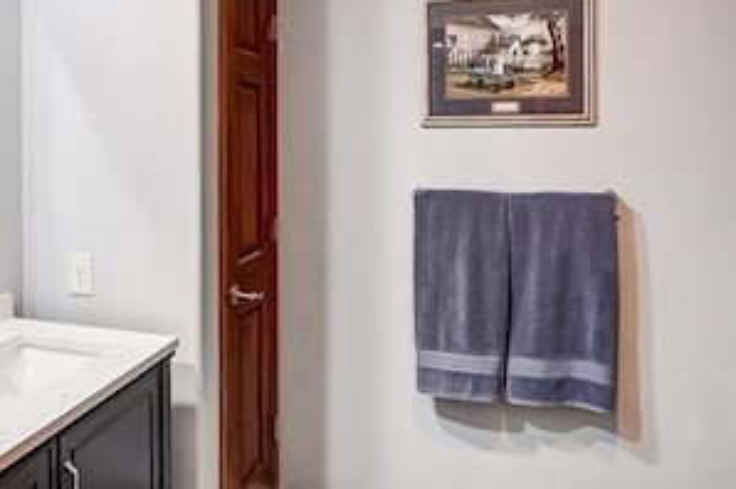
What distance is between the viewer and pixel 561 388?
8.28 feet

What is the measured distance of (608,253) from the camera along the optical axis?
2.45m

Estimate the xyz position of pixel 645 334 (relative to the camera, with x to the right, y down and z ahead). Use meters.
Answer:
(0.86, 0.27, 2.55)

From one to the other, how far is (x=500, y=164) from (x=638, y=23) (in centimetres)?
62

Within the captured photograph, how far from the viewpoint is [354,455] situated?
109 inches

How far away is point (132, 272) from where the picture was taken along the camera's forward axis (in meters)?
2.01

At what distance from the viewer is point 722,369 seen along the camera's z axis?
2537 mm

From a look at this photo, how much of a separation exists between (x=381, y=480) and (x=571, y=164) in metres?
1.32

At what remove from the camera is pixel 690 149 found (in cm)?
244

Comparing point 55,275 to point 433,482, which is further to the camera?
point 433,482

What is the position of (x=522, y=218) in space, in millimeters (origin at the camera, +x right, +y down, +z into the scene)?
(485, -103, 2472)

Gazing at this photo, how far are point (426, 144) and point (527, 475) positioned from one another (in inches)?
46.3

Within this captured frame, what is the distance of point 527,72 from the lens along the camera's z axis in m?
2.45

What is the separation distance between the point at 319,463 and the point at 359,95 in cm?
139

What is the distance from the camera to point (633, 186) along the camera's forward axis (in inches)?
97.6

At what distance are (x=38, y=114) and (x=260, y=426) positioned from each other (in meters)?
1.35

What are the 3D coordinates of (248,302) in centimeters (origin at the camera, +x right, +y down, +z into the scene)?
(-41, 18, 235)

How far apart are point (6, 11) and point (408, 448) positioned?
2040mm

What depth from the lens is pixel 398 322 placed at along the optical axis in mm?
2669

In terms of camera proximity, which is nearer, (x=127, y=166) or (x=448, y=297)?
(x=127, y=166)

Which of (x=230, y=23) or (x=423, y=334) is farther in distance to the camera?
(x=423, y=334)
